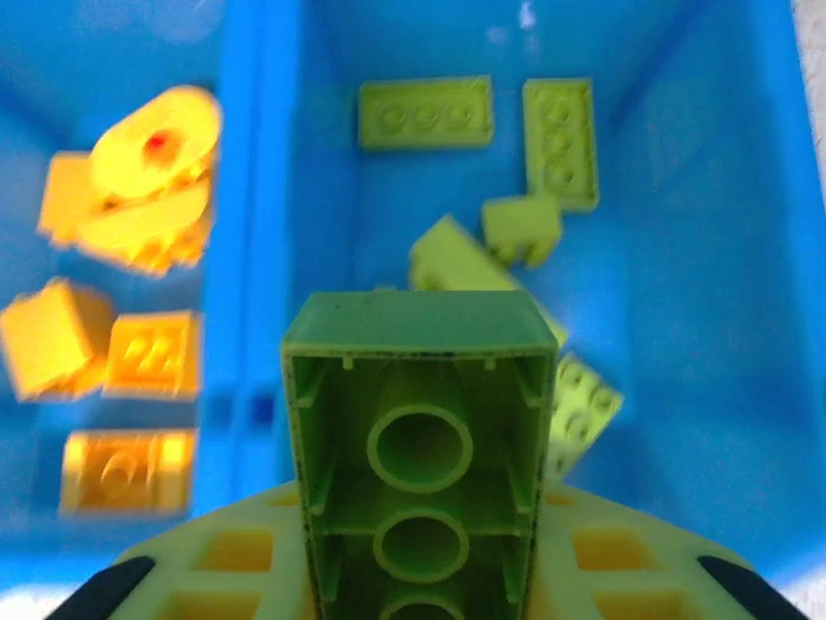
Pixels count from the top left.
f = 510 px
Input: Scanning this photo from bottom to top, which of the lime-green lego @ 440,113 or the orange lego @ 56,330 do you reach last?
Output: the lime-green lego
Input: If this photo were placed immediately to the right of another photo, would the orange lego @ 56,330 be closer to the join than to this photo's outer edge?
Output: yes
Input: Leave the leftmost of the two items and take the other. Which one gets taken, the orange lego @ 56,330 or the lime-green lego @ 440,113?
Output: the lime-green lego
